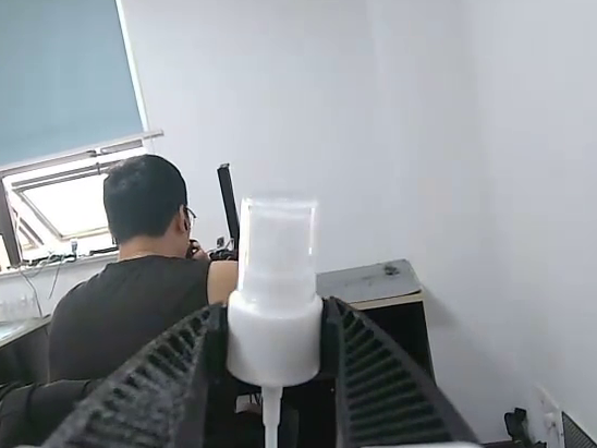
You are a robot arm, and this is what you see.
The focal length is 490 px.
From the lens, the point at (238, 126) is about 1.89 metres away.
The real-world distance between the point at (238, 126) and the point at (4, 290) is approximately 1.41 metres.
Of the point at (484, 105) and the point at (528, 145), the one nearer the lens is the point at (528, 145).
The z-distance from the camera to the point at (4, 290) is 2.30 metres.
